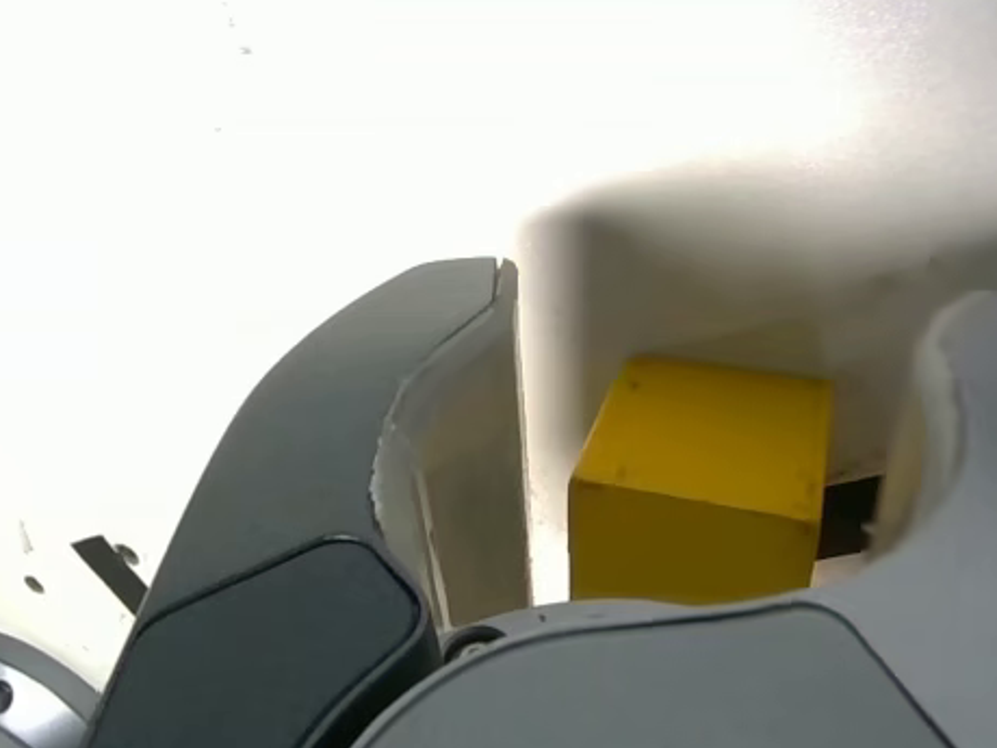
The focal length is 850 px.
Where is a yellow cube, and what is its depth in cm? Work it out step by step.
Pixel: (696, 478)
Endpoints: (573, 475), (822, 489)
Apparent span = sqrt((822 - 573)**2 + (489 - 475)**2) = 249 px
Physical span ~ 4.0 cm
Depth = focal length * physical span / apparent span = 850 * 4.0 / 249 = 13.7 cm
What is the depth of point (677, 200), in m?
0.152
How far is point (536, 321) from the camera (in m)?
0.176
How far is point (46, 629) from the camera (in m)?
0.329
